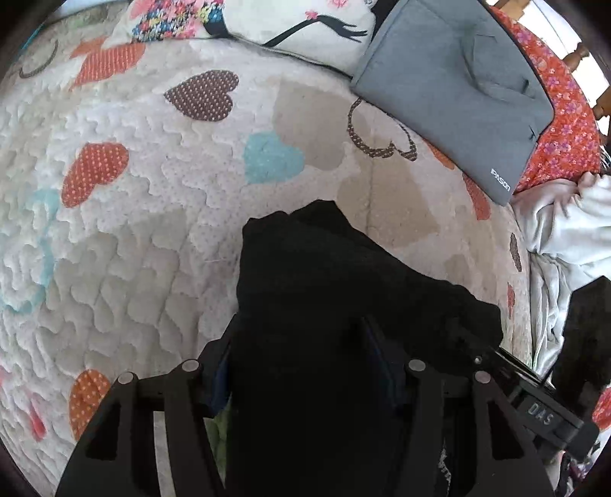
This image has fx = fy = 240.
**Question:** Which is more close to camera, the point at (349,243) or the point at (454,143)? Reply in plain English.
**Answer:** That would be the point at (349,243).

**Question:** What's the depth of the heart-patterned quilt at (133,229) in this frame? Reply in plain English.
**Answer:** I'd estimate 12.0 centimeters.

**Question:** What's the range from the camera to the point at (138,361)? Reply in plain English.
**Answer:** Looks like 9.7 centimeters.

**Question:** Find the grey laptop sleeve and give the pixel.
**Answer:** (458,88)

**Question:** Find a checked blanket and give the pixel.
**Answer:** I don't see the checked blanket anywhere in the frame.

